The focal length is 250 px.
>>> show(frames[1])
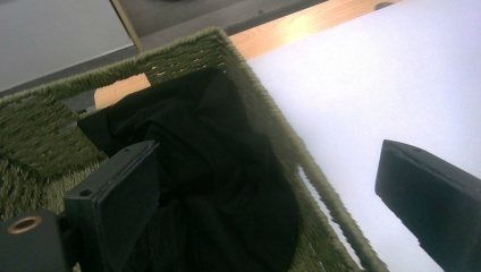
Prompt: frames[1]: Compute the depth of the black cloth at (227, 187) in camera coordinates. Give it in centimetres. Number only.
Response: 23.1

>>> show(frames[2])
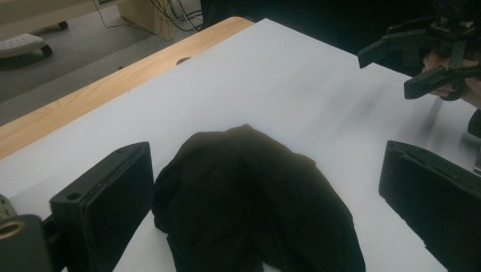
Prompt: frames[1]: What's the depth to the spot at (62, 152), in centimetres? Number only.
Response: 27.8

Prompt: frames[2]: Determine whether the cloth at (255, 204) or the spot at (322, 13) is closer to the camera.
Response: cloth at (255, 204)

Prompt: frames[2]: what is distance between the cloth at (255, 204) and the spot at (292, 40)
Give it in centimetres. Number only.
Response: 45.6

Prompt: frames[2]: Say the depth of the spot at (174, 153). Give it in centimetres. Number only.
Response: 34.7

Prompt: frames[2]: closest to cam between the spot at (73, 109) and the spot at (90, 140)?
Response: spot at (90, 140)

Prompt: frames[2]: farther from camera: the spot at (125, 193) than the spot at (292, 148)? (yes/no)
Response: No

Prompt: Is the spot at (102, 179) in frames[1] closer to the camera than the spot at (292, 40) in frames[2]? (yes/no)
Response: Yes

